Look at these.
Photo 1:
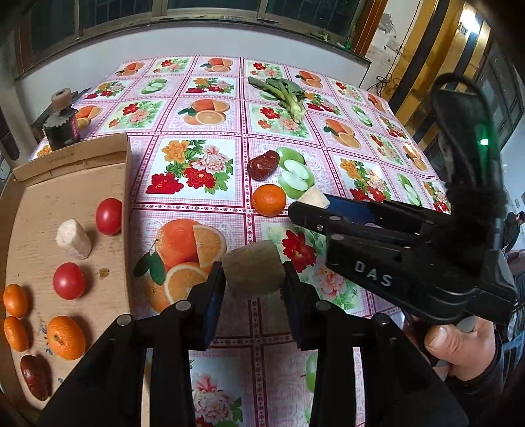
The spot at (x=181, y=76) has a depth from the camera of 36.2 centimetres.
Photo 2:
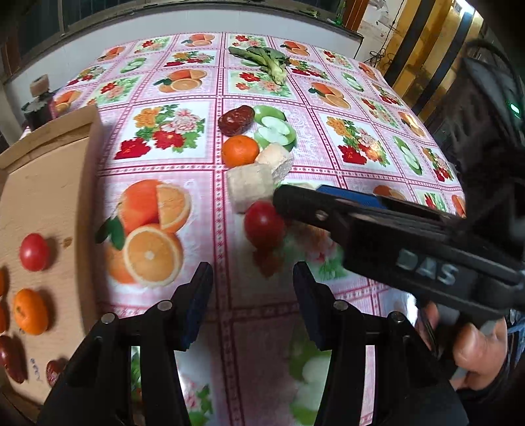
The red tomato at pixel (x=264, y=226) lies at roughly 12.6 centimetres from the camera.
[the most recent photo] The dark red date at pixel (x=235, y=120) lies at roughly 17.8 centimetres from the camera.
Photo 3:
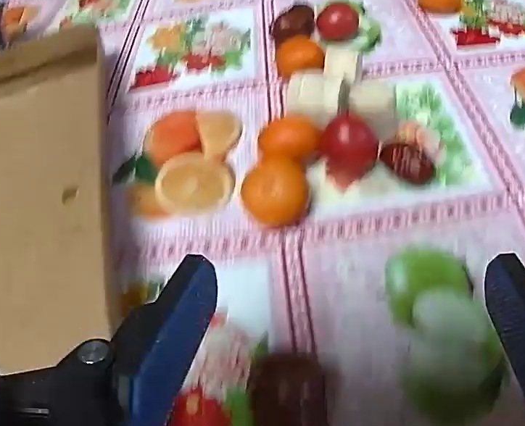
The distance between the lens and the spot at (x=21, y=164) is 27.6 centimetres.
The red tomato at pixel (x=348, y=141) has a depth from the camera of 21.9 centimetres.
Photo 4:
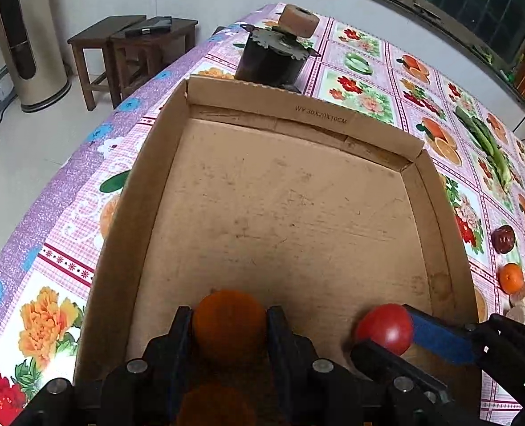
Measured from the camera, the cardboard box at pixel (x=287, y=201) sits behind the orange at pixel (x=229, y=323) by 7.5 centimetres.
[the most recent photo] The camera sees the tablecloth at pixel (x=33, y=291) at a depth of 10.7 centimetres.
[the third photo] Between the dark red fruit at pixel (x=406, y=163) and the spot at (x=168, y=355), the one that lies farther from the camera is the dark red fruit at pixel (x=406, y=163).
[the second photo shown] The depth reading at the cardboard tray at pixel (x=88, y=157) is 12.5 centimetres.
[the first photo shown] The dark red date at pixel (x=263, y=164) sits 20.8 centimetres from the camera.
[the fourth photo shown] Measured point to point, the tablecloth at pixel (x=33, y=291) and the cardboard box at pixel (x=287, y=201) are 16.3 centimetres apart.
